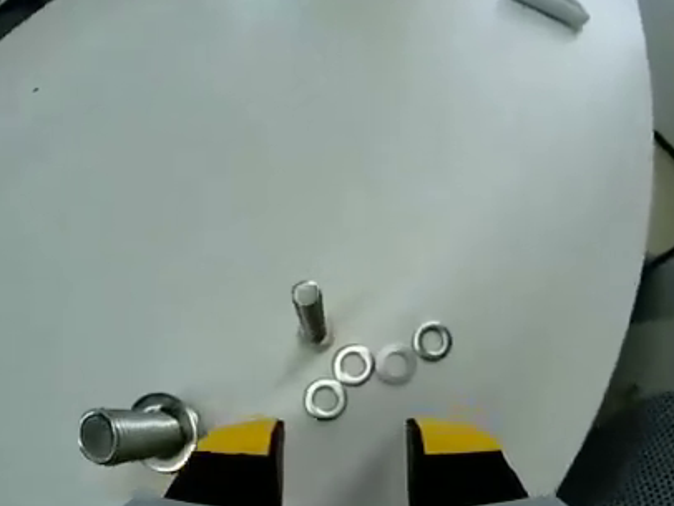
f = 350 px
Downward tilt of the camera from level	64°
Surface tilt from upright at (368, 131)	90°
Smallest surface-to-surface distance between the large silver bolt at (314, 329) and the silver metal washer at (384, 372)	2.3 centimetres
